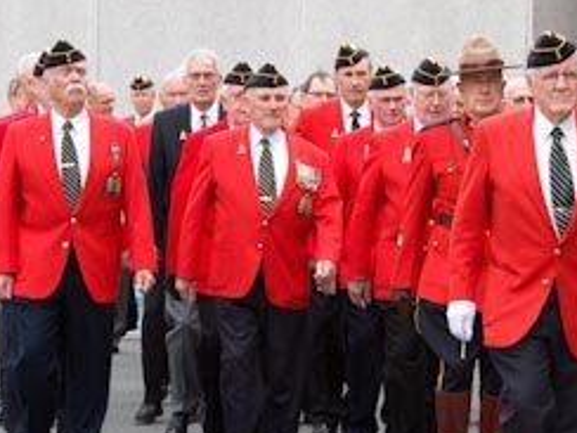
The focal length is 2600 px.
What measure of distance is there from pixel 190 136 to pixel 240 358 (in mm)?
2478

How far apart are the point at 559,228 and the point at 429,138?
213 centimetres

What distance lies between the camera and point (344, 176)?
14.1 metres

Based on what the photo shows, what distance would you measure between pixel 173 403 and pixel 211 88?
6.23 feet

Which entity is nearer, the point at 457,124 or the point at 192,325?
the point at 457,124

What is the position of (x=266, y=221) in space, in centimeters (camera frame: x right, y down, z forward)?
(-11, 2, 1266)

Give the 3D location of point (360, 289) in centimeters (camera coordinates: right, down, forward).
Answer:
(36, 37, 1314)

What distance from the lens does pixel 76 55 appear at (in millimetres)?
12085

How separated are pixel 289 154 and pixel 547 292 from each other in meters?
3.38

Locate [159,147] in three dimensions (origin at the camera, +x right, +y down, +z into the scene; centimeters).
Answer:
(-76, -41, 1544)

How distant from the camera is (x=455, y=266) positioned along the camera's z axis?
10017 millimetres

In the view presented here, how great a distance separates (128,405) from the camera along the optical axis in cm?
1656

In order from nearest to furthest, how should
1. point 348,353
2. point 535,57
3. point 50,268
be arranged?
point 535,57 → point 50,268 → point 348,353

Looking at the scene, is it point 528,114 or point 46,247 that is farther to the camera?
point 46,247

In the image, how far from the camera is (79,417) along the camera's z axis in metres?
12.0

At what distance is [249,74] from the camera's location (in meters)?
13.7

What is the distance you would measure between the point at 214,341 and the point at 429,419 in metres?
1.20

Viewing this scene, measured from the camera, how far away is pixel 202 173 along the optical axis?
12.8m

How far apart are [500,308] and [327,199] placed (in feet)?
10.6

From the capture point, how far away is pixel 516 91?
13.4 meters

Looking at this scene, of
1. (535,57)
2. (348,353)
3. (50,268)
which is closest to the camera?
(535,57)

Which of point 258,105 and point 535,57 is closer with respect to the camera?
point 535,57

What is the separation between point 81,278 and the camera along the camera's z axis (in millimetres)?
11945
